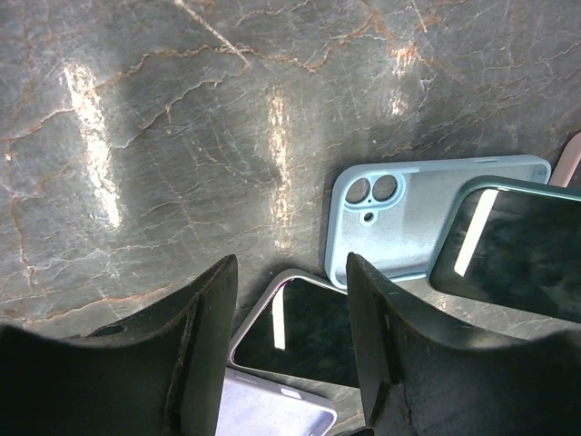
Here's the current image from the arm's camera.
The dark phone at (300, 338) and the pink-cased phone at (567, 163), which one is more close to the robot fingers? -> I'd say the dark phone.
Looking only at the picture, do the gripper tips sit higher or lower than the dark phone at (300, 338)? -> In the picture, the gripper tips appear higher than the dark phone at (300, 338).
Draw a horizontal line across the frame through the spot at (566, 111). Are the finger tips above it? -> No.
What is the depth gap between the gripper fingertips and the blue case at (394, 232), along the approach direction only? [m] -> The blue case at (394, 232) is 0.053 m ahead.
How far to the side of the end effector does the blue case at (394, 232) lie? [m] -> About 0.063 m to the right, I think.
